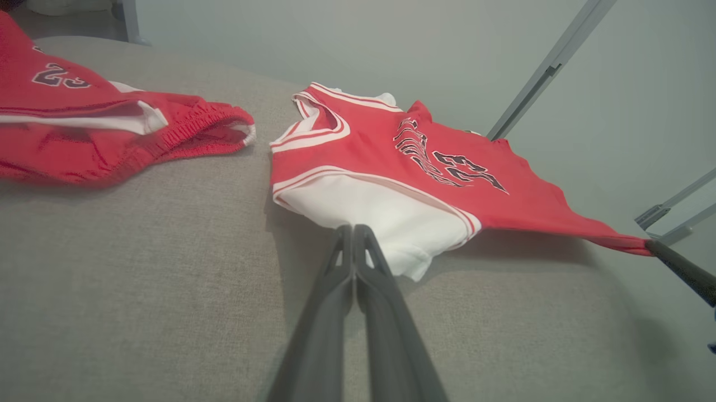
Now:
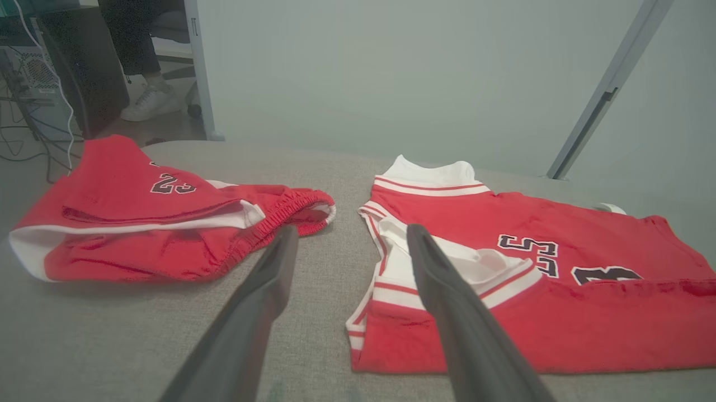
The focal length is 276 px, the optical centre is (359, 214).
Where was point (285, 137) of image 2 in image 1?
[224, 56]
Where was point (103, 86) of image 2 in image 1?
out of view
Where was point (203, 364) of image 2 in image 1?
on the gripper
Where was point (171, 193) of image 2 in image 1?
[58, 86]
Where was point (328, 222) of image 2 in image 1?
[245, 143]
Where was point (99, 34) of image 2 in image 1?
out of view
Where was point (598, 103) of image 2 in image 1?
[542, 75]
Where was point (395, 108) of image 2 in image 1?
[350, 43]
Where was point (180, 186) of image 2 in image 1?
[70, 80]
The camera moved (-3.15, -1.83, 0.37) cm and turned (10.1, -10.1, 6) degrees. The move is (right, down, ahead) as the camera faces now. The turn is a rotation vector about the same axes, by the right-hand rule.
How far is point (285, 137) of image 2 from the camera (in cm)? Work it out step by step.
Same point in image 1: (224, 56)
Lens distortion: small
Without the rotation = (224, 56) rotated by (-10.1, 10.1, -6) degrees = (276, 133)
Disparity in x = 276 - 285 = -9 px, too small to triangulate
Estimated depth ≈ 76.4 cm
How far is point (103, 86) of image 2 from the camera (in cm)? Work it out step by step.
Same point in image 1: out of view, so can't triangulate
Estimated depth ≈ 115.8 cm
